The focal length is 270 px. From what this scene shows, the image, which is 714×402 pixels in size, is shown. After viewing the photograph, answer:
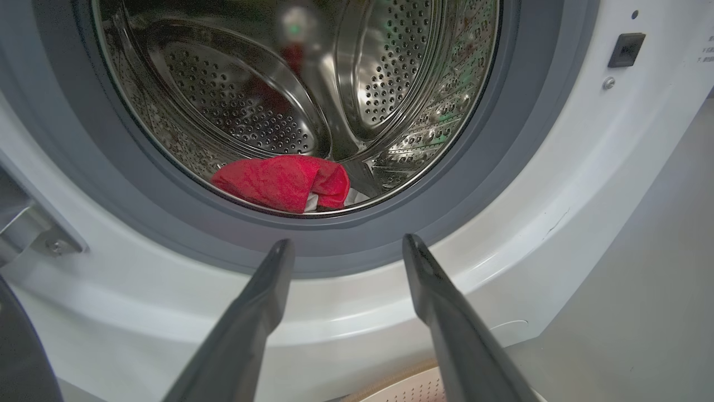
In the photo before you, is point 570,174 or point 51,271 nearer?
point 51,271

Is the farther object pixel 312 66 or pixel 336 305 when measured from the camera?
pixel 312 66

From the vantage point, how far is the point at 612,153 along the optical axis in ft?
0.695

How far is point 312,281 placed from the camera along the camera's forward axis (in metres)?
0.234

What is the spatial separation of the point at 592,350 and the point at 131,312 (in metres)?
0.596

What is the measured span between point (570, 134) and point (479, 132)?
66mm

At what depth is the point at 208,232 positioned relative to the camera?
0.600 feet

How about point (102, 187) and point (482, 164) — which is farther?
point (482, 164)

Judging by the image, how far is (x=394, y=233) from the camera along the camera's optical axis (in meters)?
0.233

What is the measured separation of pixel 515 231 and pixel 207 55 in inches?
17.15

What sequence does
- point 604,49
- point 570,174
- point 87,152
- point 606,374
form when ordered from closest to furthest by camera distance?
1. point 87,152
2. point 604,49
3. point 570,174
4. point 606,374

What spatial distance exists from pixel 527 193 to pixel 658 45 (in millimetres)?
130

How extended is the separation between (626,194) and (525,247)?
10.5 cm

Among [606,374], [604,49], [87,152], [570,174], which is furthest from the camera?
[606,374]

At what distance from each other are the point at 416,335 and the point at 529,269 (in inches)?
5.54

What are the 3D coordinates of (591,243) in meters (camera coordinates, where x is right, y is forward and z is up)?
(0.251, 0.286, -0.053)

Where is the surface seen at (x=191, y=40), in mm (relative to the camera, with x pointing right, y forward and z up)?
(-218, 357, 205)

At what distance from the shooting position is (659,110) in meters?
0.190

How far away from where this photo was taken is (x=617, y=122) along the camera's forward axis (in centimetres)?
20.2

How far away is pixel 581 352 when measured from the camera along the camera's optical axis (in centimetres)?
41.4

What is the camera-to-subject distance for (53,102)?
11.1 centimetres

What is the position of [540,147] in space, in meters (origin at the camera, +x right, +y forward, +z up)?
(0.142, 0.209, 0.036)

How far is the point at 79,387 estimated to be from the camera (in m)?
0.203
